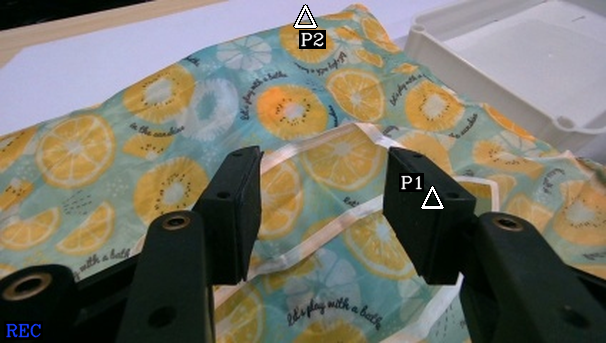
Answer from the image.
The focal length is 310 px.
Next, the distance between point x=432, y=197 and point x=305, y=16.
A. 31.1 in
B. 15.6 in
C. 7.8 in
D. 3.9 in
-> B
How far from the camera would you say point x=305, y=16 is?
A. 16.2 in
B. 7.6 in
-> A
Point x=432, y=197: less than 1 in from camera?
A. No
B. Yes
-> A
